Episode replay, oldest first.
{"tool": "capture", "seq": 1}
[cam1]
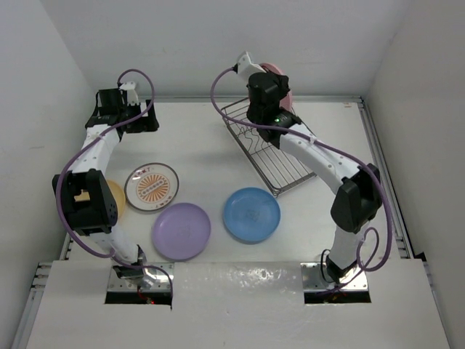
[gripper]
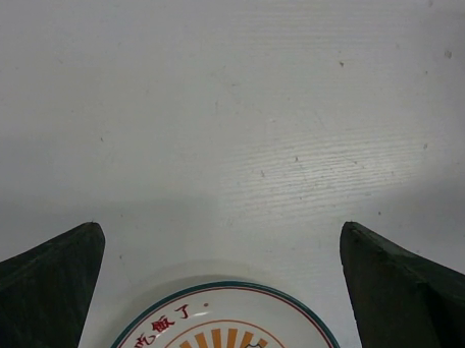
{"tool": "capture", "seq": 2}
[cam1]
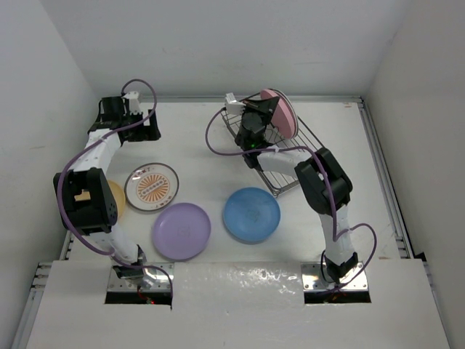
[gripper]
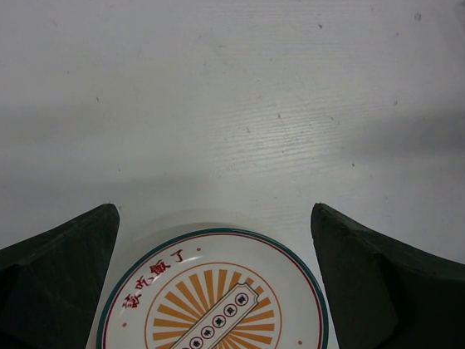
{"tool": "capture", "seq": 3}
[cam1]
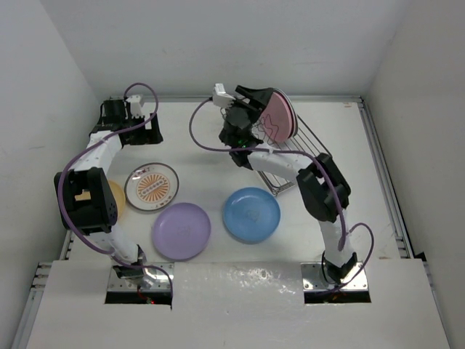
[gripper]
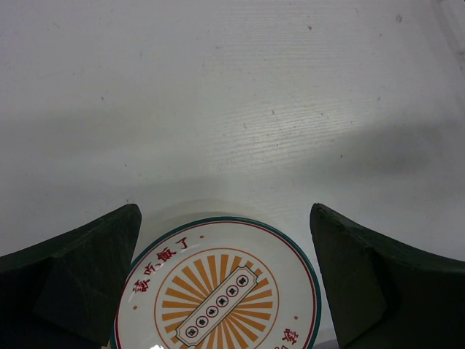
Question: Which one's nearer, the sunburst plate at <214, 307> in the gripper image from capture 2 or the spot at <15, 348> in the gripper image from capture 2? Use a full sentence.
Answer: In the comparison between the sunburst plate at <214, 307> in the gripper image from capture 2 and the spot at <15, 348> in the gripper image from capture 2, the closer to the camera is the spot at <15, 348> in the gripper image from capture 2.

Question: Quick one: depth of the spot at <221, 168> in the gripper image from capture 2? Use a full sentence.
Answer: The spot at <221, 168> in the gripper image from capture 2 appears at a camera distance of 0.281 m.

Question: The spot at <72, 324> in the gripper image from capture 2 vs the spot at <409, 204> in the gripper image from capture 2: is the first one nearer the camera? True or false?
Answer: True

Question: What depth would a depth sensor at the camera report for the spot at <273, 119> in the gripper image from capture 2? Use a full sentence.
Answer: The spot at <273, 119> in the gripper image from capture 2 is at a depth of 0.286 m.

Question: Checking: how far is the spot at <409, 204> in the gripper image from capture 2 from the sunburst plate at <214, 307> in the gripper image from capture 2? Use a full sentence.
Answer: The real-world distance between the spot at <409, 204> in the gripper image from capture 2 and the sunburst plate at <214, 307> in the gripper image from capture 2 is approximately 0.209 m.

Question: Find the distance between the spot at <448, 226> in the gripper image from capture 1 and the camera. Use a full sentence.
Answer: The picture puts the spot at <448, 226> in the gripper image from capture 1 at a depth of 0.337 m.

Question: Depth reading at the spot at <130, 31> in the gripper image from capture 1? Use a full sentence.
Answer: The camera depth at the spot at <130, 31> in the gripper image from capture 1 is 0.308 m.

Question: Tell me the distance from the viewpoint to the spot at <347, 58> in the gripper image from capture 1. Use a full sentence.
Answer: Seen from the camera, the spot at <347, 58> in the gripper image from capture 1 lies at a depth of 0.329 m.

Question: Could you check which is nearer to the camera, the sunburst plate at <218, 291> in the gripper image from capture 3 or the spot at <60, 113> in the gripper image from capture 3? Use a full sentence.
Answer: Weighing the sunburst plate at <218, 291> in the gripper image from capture 3 against the spot at <60, 113> in the gripper image from capture 3 for camera distance, the nearer is the spot at <60, 113> in the gripper image from capture 3.

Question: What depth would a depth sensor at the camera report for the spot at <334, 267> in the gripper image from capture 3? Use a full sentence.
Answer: The z-distance from the camera to the spot at <334, 267> in the gripper image from capture 3 is 0.114 m.

